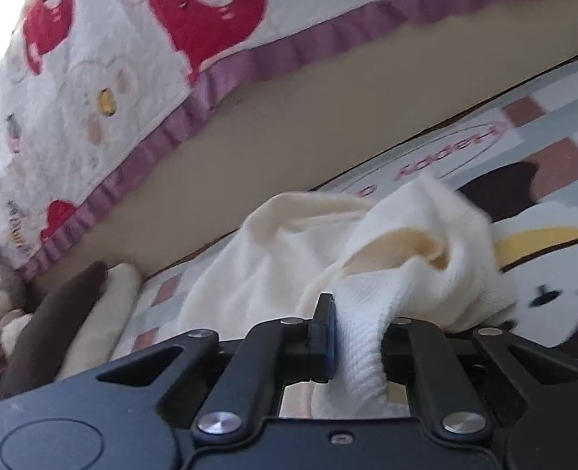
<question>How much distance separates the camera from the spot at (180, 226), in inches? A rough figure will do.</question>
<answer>Around 28 inches.</answer>
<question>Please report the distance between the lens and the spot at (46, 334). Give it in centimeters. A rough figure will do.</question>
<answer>Around 59 centimeters.</answer>
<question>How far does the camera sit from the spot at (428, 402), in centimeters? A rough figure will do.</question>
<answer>Around 6 centimeters.</answer>
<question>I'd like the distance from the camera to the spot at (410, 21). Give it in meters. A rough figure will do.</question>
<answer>Around 0.44 meters.</answer>
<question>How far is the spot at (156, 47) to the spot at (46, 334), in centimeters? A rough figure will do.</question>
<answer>Around 48 centimeters.</answer>
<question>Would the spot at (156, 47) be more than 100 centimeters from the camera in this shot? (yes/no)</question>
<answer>No.</answer>
